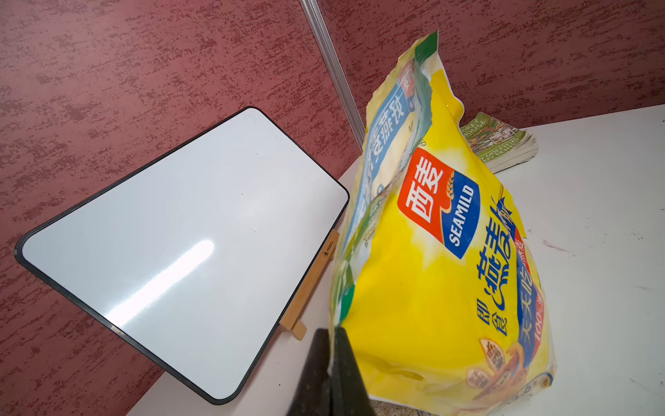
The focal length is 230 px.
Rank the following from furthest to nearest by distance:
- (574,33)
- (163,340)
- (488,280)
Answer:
(574,33) → (163,340) → (488,280)

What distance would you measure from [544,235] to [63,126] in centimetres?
74.9

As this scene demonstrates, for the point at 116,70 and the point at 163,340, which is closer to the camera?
the point at 163,340

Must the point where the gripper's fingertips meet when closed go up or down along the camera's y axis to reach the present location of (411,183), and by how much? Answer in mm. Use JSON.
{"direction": "up", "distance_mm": 66}

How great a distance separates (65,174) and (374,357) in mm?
541

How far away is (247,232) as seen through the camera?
39.1 cm

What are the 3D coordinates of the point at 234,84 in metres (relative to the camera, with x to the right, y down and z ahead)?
(-0.233, -0.276, 0.567)

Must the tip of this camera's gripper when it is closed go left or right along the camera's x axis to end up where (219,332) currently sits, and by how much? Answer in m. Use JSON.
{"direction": "left", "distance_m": 0.148}

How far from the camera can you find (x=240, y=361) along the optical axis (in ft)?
1.014

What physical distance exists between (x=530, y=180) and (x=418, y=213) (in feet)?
1.285

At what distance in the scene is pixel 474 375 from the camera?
0.142m

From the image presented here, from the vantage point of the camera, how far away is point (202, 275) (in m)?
0.332

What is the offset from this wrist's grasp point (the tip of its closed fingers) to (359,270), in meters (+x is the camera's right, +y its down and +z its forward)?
(0.014, -0.021, 0.019)

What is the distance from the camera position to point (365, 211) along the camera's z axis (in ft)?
0.380

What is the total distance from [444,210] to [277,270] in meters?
0.292

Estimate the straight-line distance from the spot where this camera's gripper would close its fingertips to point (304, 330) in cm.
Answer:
32.4

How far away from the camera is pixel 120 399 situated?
0.440 metres

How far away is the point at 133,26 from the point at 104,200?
1.095 ft

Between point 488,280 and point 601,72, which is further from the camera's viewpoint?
point 601,72

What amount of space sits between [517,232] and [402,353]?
17.8cm

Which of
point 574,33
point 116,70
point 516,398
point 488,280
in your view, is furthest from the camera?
point 574,33

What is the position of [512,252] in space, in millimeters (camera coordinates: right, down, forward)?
(149, 35, 191)

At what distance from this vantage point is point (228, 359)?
0.996 feet

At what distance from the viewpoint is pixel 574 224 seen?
1.041 ft

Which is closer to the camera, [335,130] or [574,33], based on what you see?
[574,33]

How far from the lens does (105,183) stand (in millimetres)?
415

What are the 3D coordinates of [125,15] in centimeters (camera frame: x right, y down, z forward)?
(-37.1, -32.5, 42.4)
